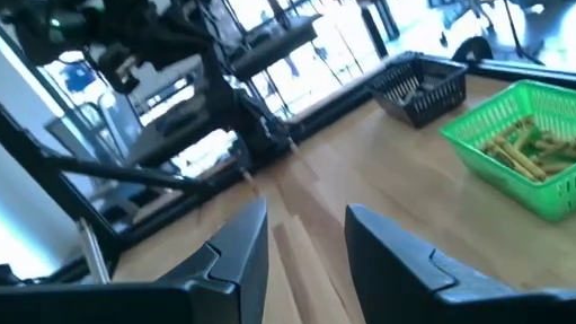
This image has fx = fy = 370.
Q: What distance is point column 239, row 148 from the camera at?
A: around 0.784 meters
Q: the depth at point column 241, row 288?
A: around 0.063 meters
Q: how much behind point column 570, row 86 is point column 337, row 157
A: around 0.173 meters
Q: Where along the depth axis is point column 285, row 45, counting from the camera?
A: around 1.101 meters
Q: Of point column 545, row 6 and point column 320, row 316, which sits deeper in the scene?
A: point column 545, row 6
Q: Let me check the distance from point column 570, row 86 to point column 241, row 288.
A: around 0.527 meters
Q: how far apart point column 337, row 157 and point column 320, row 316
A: around 0.302 meters
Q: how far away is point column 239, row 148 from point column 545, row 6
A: around 2.999 meters
